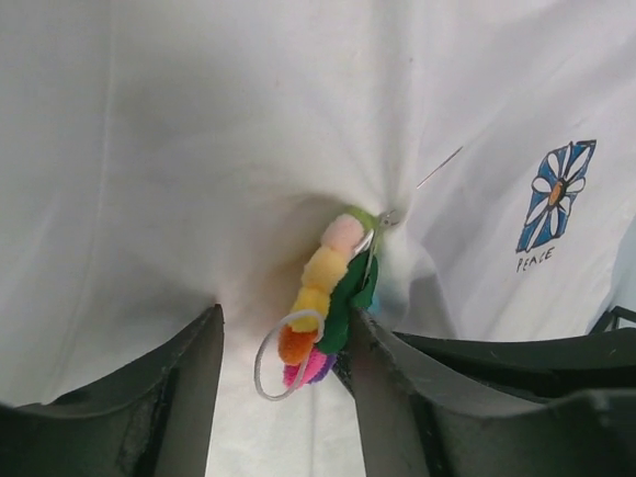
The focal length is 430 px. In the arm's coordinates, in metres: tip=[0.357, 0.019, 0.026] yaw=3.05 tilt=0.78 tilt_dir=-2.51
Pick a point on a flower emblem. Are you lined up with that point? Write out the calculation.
Flower emblem: at (559, 181)
Going straight down, the gripper lands at: (283, 317)
Offset right in the picture ≈ 0.239 m
Offset up in the picture ≈ 0.016 m
Picture right, in the arm's axes = (cos(yaw), sin(yaw)) = (cos(3.05), sin(3.05)) = (-0.996, 0.091)
Picture up, in the arm's axes = (-sin(yaw), cos(yaw)) = (-0.091, -0.996)
Move = offset right × picture right + offset up × picture up = 0.239 × (-0.996, 0.091) + 0.016 × (-0.091, -0.996) = (-0.239, 0.006) m
Goal = tip + move = (0.357, 0.019) + (-0.239, 0.006) = (0.118, 0.025) m
Distance to move = √((-0.239)² + 0.006²) = 0.239 m
Lined up (within 0.02 m)? 0.239 ≥ 0.02, so no
